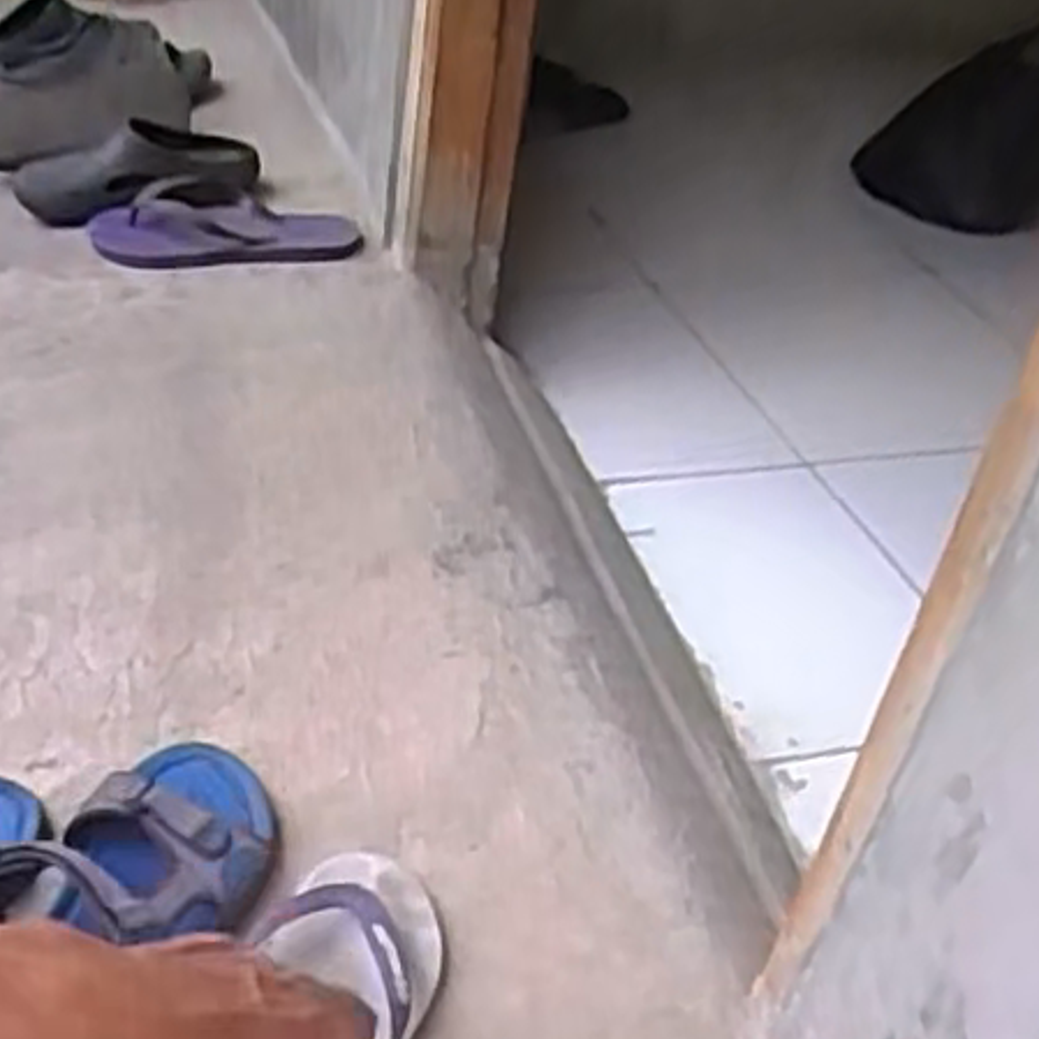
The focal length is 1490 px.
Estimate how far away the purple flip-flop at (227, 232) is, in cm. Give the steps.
Edge pixels: (87, 227), (360, 227)
Real span ≈ 28.1 cm
Apparent span = 360 - 87 = 273 px
Distance = focal length × real span / apparent span = 1490 × 28.1 / 273 = 153.4 cm
